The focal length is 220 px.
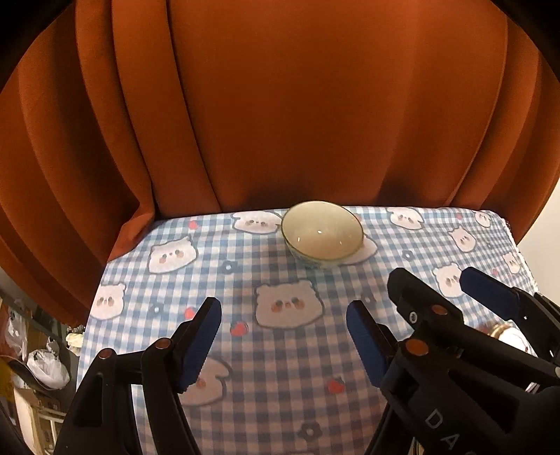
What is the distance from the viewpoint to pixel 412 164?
0.370m

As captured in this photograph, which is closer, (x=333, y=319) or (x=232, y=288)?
(x=333, y=319)

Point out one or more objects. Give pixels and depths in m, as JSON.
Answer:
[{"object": "small cream bowl", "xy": [322, 233], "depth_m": 0.362}, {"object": "orange curtain", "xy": [280, 105], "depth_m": 0.274}]

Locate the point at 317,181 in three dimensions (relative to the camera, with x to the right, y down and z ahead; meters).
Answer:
(0.070, -0.123, 0.404)

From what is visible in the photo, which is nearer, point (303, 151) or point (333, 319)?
point (333, 319)

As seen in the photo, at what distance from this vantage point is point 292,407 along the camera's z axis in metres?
0.213

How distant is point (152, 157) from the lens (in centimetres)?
28.5

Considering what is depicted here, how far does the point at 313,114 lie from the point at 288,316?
12.18 inches

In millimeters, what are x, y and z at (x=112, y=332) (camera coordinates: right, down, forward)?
(-285, 147, 254)

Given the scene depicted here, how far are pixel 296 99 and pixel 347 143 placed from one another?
123 millimetres

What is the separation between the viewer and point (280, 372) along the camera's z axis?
0.245m

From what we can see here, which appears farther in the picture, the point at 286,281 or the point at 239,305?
the point at 286,281

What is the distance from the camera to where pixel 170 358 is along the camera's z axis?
0.068m

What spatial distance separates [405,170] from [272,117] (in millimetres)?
297

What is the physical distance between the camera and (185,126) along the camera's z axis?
271 millimetres

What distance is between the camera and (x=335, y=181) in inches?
16.06

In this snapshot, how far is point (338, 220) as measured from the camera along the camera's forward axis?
352 mm

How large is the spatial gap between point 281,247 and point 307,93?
262mm
